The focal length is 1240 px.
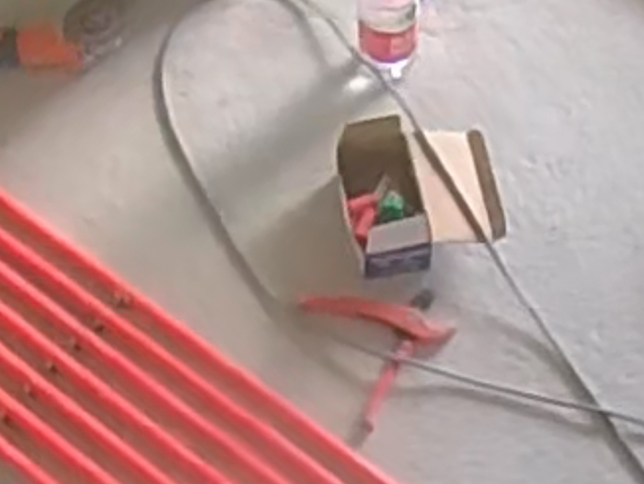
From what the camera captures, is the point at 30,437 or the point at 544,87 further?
the point at 544,87

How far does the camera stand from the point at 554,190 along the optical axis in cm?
174.1

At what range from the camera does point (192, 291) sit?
1.722 metres

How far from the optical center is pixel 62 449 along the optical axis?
160.0 centimetres

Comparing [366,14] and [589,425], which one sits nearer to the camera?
[589,425]

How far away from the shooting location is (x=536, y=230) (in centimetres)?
171.3

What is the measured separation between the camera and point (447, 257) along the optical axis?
1.691 m

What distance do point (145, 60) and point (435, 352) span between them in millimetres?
642

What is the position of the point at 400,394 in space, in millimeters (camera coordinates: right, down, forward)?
(101, 197, 1602)

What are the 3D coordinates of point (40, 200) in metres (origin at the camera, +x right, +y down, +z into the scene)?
(-0.408, -0.060, 1.825)

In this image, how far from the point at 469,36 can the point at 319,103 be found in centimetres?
25.3

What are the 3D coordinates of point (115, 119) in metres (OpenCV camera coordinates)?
(-0.302, -0.179, 1.843)

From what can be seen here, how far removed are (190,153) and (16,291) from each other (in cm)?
31.4

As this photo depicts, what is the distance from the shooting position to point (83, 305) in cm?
172.5

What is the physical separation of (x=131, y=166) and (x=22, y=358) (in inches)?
12.67

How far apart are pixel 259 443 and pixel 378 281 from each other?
26.8 centimetres

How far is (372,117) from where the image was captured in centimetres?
172.3

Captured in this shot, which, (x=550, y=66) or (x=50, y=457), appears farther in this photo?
(x=550, y=66)

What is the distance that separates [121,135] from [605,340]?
0.753 m

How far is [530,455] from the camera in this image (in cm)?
154.9

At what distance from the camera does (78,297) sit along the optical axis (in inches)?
68.19
